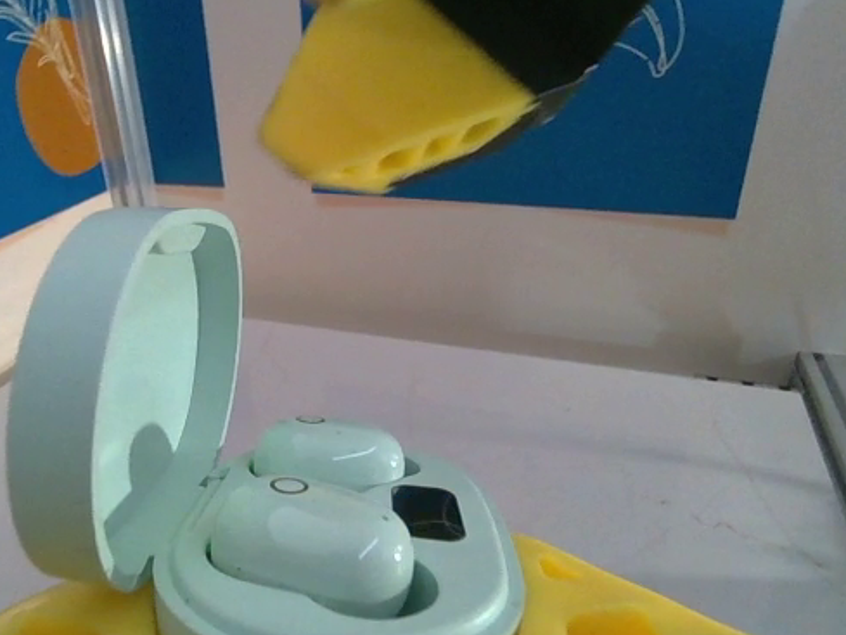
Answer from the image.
Q1. In a 1x2 grid whose cells are indexed by increasing x, which cell contains the lid, column 0 or column 1?
A1. Column 0

Q2. If I flick the lid sideways toward whichever left-or-right border of the image is closest, does it go left or right?
A2. Left

